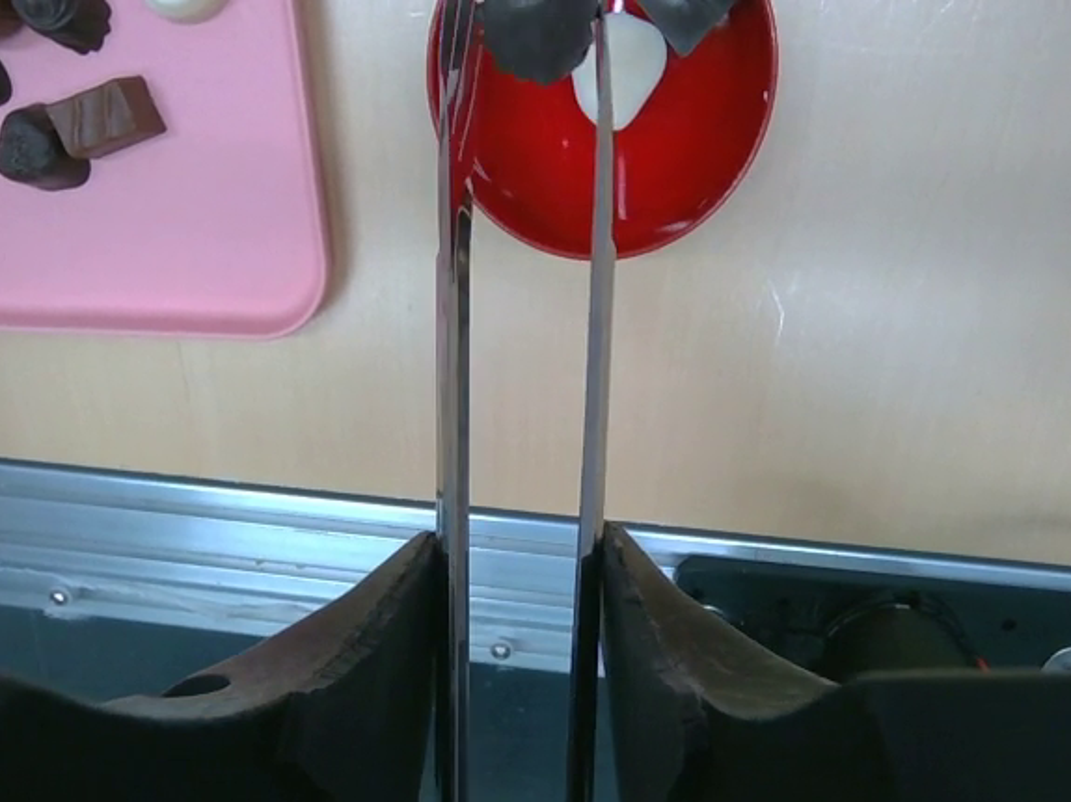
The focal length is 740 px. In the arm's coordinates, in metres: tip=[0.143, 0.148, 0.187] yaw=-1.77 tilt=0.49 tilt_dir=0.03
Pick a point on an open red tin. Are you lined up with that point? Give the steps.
Open red tin: pixel (703, 159)
Going straight down, the gripper lands at: (583, 344)
Offset right in the image ≈ 0.042 m
Offset up in the image ≈ 0.071 m
Image right, in the arm's axes = (cos(yaw), sin(yaw)) = (cos(-1.77), sin(-1.77)) = (-0.198, -0.980)
Image up, in the arm's axes = (-sin(yaw), cos(yaw)) = (0.980, -0.198)
Move = offset right × image right + offset up × image up = 0.042 × (-0.198, -0.980) + 0.071 × (0.980, -0.198) = (0.061, -0.055) m
New position = tip + move = (0.143, 0.148) + (0.061, -0.055) = (0.204, 0.093) m
Length of the move = √(0.061² + (-0.055)²) = 0.082 m
Lined up (within 0.02 m)? 0.082 ≥ 0.02, so no
